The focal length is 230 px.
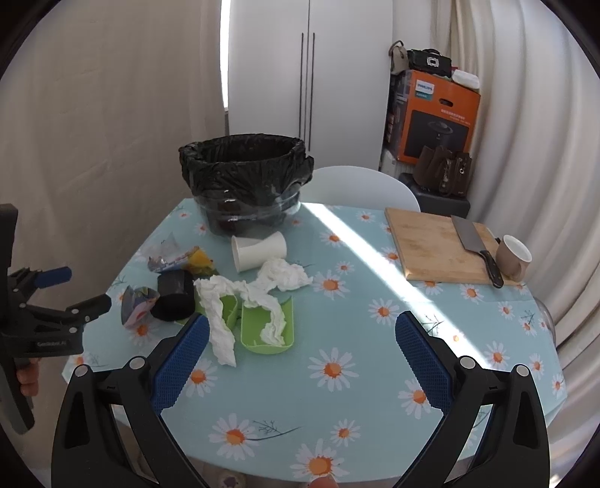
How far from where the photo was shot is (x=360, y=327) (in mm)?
329

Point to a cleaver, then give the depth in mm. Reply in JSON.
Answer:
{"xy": [476, 248], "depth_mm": 450}

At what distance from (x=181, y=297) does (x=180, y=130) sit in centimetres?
85.7

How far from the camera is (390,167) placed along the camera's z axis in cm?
123.2

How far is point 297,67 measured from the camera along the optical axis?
3.388 ft

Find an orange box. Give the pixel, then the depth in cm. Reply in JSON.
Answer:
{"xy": [435, 120], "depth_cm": 90.1}

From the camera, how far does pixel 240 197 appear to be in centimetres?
36.9

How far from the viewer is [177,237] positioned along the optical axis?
48.9 cm

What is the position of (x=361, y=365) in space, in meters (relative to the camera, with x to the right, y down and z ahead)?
(0.085, 0.158, 0.282)

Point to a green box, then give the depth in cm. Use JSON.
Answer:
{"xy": [255, 324], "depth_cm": 29.3}

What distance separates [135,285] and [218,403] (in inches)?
11.31

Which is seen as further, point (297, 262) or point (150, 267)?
point (297, 262)

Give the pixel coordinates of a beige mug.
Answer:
[514, 259]

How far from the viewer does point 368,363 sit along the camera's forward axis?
28.3cm

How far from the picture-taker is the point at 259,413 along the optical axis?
0.746 ft

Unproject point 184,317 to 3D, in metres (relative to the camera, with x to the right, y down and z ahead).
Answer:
(-0.181, 0.105, 0.320)

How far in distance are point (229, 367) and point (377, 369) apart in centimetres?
20.1

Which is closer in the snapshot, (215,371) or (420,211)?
(215,371)

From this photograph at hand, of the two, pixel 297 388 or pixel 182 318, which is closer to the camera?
pixel 297 388

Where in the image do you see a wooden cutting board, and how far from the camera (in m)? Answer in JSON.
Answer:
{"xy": [438, 244], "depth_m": 0.467}

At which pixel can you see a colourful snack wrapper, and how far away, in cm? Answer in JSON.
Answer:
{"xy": [136, 305], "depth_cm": 26.5}

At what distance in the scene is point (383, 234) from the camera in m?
0.517

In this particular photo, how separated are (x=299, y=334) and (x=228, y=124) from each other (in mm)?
1427
